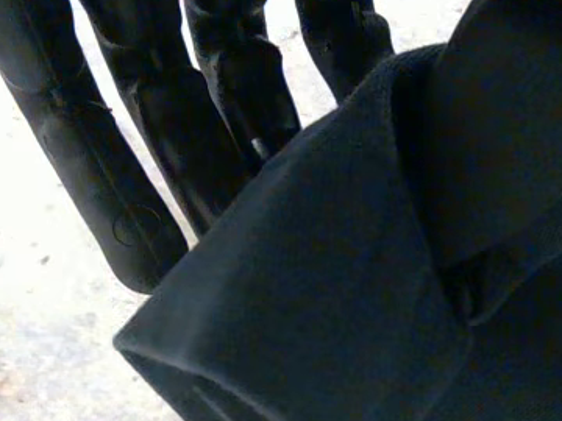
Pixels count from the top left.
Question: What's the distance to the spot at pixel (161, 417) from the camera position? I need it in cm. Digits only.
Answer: 69.6

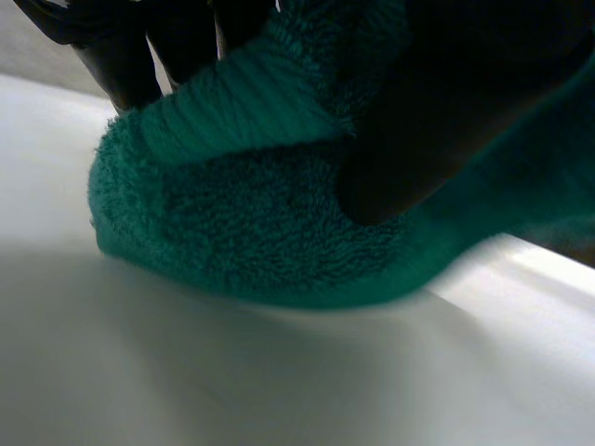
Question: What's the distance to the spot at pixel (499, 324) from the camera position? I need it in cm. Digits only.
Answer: 18.3

